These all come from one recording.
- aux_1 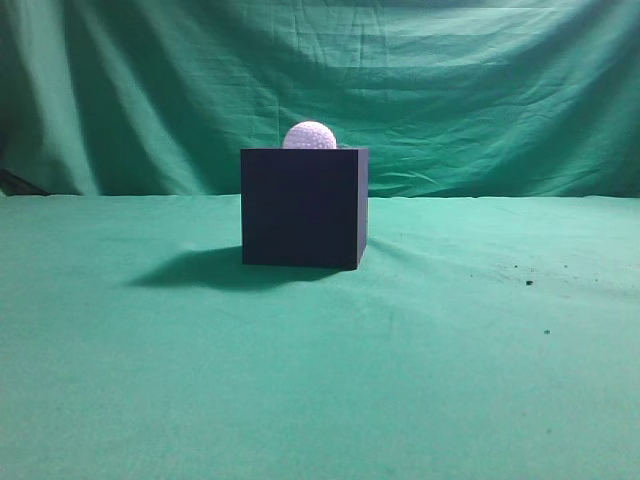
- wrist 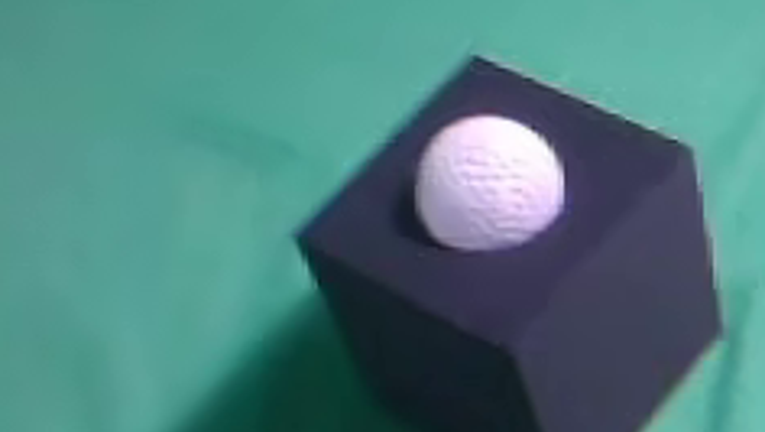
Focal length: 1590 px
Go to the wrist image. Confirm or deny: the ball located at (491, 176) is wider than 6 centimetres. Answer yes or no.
No
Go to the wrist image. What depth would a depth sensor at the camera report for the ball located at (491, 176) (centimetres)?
42.3
